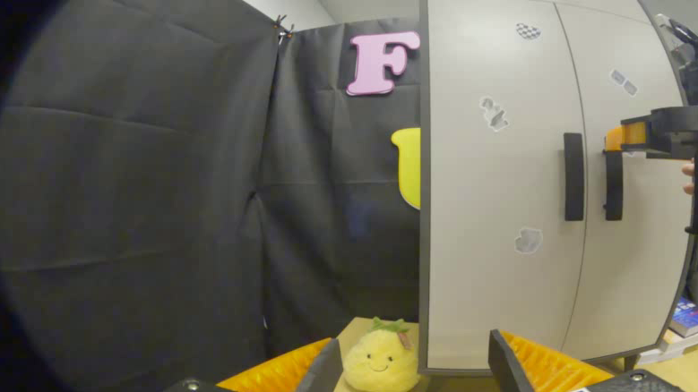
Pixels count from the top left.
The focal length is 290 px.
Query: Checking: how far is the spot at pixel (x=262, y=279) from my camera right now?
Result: 1.035 meters
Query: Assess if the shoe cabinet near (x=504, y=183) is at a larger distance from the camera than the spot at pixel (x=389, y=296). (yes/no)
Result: no
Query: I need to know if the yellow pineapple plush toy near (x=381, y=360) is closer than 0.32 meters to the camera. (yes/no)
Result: no
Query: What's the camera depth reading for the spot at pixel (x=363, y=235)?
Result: 0.958 meters
